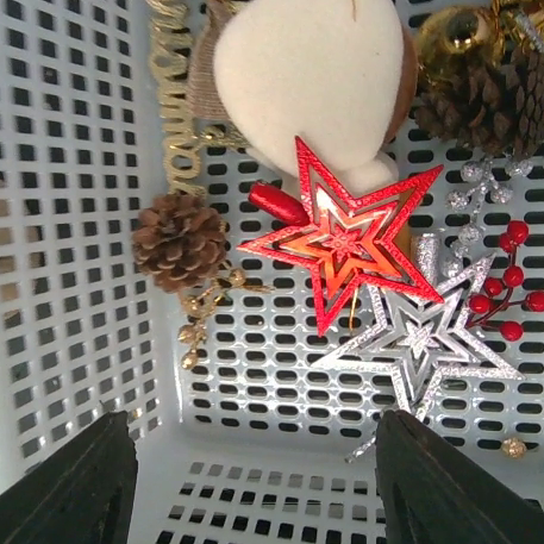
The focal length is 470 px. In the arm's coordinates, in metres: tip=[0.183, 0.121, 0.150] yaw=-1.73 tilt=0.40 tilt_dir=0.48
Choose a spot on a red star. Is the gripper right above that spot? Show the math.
Red star: pixel (346, 248)
Going straight down, the gripper lands at: (321, 308)
Gap right in the picture ≈ 0.012 m
Gap up in the picture ≈ 0.029 m
Picture right, in the arm's axes = (cos(yaw), sin(yaw)) = (cos(-1.73), sin(-1.73)) = (-0.159, -0.987)
Picture up, in the arm's axes = (-sin(yaw), cos(yaw)) = (0.987, -0.159)
Move = gap right · picture right + gap up · picture up = 0.012 · (-0.159, -0.987) + 0.029 · (0.987, -0.159) = (0.027, -0.016) m
Goal = tip + move = (0.183, 0.121) + (0.027, -0.016) = (0.210, 0.105) m
Length of the move = √(0.027² + (-0.016)²) = 0.031 m
Lined up (within 0.02 m)? 0.031 ≥ 0.02, so no
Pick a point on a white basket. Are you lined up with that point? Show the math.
White basket: pixel (35, 87)
Going straight down, the gripper lands at: (321, 308)
Gap right in the picture ≈ -0.105 m
Gap up in the picture ≈ 0.094 m
Picture right, in the arm's axes = (cos(yaw), sin(yaw)) = (cos(-1.73), sin(-1.73)) = (-0.159, -0.987)
Picture up, in the arm's axes = (-sin(yaw), cos(yaw)) = (0.987, -0.159)
Move = gap right · picture right + gap up · picture up = -0.105 · (-0.159, -0.987) + 0.094 · (0.987, -0.159) = (0.109, 0.089) m
Goal = tip + move = (0.183, 0.121) + (0.109, 0.089) = (0.292, 0.210) m
Length of the move = √(0.109² + 0.089²) = 0.141 m
Lined up (within 0.02 m)? 0.141 ≥ 0.02, so no
